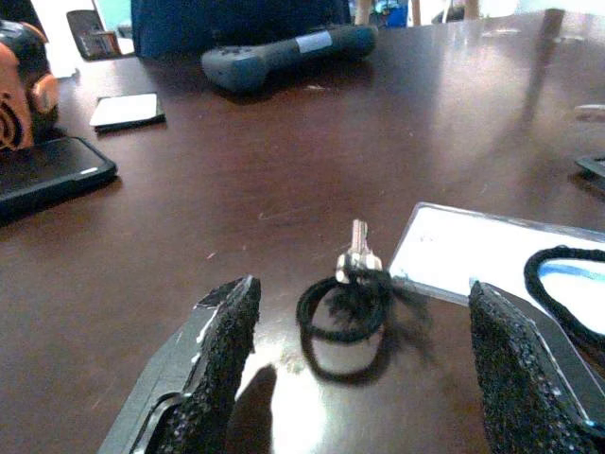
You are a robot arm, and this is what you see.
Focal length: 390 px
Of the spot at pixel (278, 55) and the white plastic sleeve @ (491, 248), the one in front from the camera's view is the white plastic sleeve @ (491, 248).
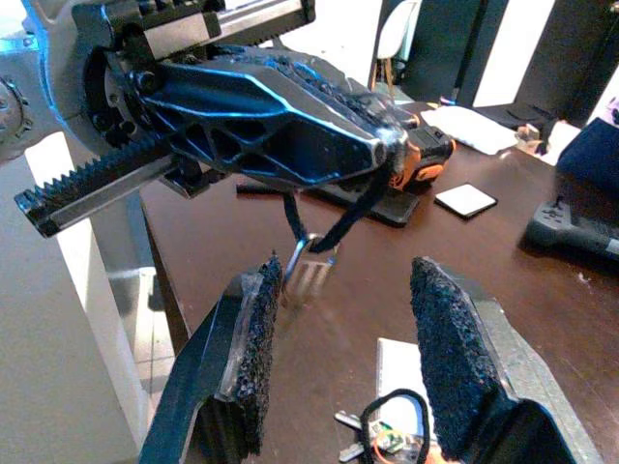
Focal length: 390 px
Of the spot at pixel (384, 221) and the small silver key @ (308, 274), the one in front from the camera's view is the small silver key @ (308, 274).
